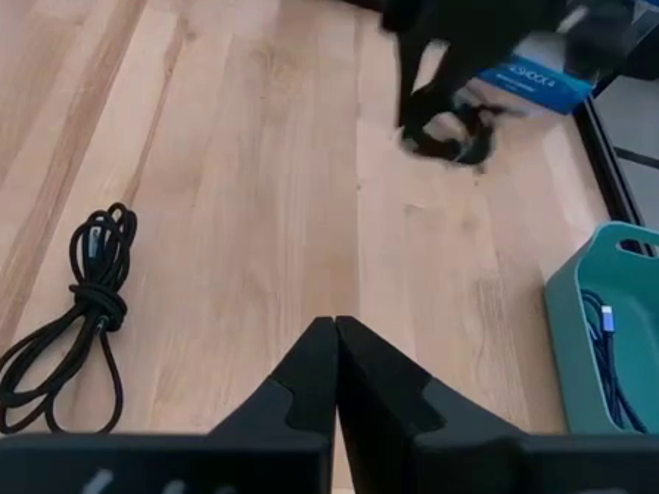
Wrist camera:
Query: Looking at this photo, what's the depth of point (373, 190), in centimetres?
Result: 44.7 centimetres
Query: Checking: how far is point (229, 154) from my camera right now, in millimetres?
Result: 411 millimetres
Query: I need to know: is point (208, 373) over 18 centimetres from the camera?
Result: yes
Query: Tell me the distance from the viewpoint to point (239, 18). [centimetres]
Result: 51.3 centimetres
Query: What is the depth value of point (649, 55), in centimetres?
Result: 244.0 centimetres
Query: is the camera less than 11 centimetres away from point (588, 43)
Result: no
